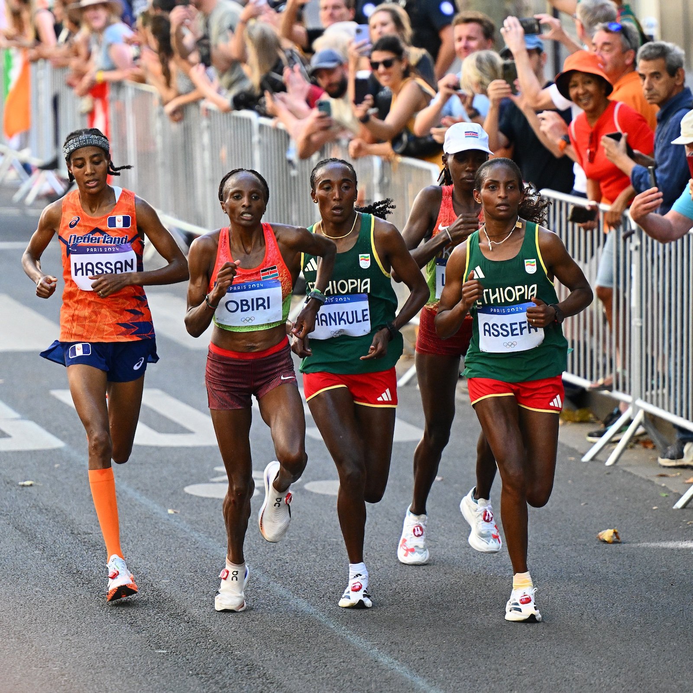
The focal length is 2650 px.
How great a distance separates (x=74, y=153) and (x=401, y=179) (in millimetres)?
10588

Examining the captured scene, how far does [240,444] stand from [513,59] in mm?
9336

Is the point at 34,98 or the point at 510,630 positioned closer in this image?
the point at 510,630

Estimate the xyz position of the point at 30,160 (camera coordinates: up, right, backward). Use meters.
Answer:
(3.17, -5.38, -45.06)

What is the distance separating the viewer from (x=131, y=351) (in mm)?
13453

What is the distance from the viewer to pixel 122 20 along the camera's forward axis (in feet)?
124

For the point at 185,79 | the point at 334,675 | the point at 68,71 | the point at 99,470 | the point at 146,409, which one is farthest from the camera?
the point at 68,71

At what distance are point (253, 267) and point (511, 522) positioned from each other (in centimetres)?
169

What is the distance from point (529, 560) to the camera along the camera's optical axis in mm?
14109

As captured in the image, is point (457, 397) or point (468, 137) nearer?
point (468, 137)

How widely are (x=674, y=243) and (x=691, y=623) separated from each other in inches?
222

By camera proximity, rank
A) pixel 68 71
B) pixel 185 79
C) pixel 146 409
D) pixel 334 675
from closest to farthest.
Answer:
pixel 334 675
pixel 146 409
pixel 185 79
pixel 68 71

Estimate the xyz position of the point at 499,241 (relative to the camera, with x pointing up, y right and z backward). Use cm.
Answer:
(50, 72, -1250)

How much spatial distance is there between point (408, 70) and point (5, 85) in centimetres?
2665

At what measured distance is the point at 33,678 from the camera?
10.8 meters

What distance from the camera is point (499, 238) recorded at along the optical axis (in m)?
12.5

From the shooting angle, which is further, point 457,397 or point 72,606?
point 457,397

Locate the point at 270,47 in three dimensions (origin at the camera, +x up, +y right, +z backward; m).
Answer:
(2.99, -0.76, -26.52)

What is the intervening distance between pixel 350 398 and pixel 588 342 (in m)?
6.83

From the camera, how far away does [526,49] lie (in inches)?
821

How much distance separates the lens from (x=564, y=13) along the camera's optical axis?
87.8 ft

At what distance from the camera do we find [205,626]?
12.0 m

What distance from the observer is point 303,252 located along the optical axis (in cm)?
1266
